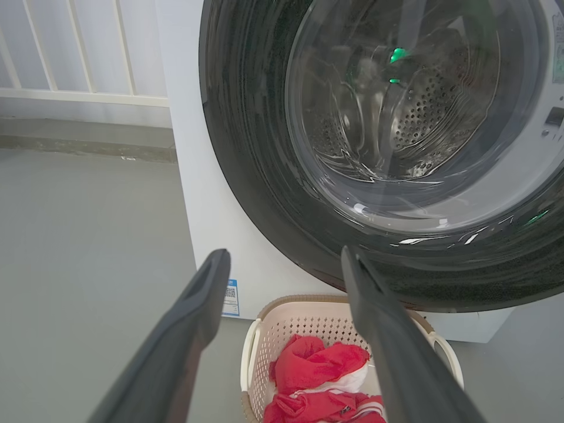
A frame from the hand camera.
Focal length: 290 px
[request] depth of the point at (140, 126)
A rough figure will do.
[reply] 1256 millimetres or so.
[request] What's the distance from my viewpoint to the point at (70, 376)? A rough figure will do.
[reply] Its depth is about 498 millimetres.
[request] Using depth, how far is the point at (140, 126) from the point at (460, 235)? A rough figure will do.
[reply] ~1287 millimetres
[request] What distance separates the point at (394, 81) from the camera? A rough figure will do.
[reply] I'd estimate 344 millimetres.
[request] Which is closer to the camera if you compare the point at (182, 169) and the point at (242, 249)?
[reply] Closer: the point at (182, 169)
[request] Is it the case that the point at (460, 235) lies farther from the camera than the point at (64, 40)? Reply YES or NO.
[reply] NO
